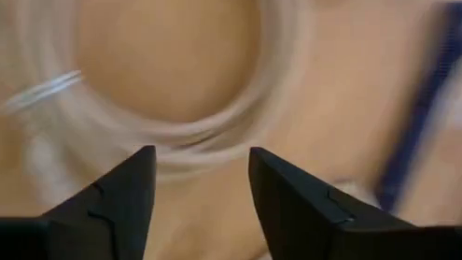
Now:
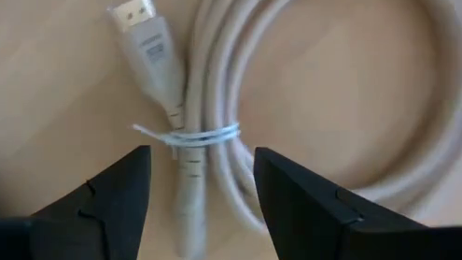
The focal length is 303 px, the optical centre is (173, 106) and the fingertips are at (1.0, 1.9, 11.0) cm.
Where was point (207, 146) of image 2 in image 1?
[52, 96]
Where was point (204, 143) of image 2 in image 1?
[47, 95]
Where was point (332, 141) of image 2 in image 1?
[179, 80]
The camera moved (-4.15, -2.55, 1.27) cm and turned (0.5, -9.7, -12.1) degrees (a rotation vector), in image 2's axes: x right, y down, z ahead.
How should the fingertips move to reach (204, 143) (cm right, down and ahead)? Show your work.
Same point in image 1: (47, 95)
Lens distortion: small
Corrected for the turn = (47, 95) rotated by (-0.5, 9.7, 12.1) degrees = (108, 79)
Shift in x = 108 - 204 = -96 px
Pixels from centre = 108 - 173 = -65 px
Depth = (focal length * move right - pixels from centre * move ahead) / shift = (303 * (-4.15) - (-65) * 1.27) / (-96) = (-1257.45 - (-82.55)) / (-96) = -1174.9 / (-96) = 12.2 cm
Right of the camera = (x - centre x) * depth / focal length = (204 - 173) * 12.2 / 303 = 1.2 cm
Down from the camera = (y - centre y) * depth / focal length = (143 - 106) * 12.2 / 303 = 1.5 cm
Offset = (right, down, depth) - fingertips = (1.2, 1.5, 12.2) - (1.0, 1.9, 11.0) = (0.2, -0.4, 1.2) cm
Is that point where the fingertips would close? maybe
